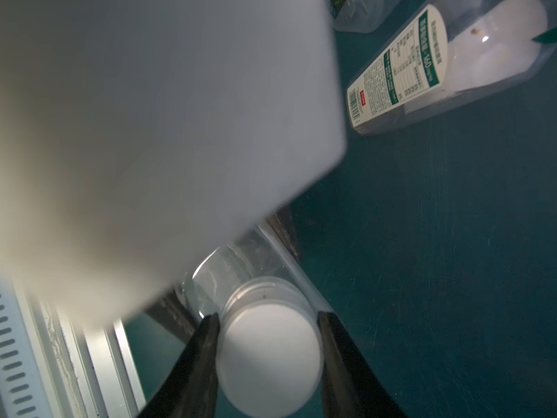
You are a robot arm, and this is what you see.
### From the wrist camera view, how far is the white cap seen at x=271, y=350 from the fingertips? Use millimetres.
Around 17 mm, I'd say.

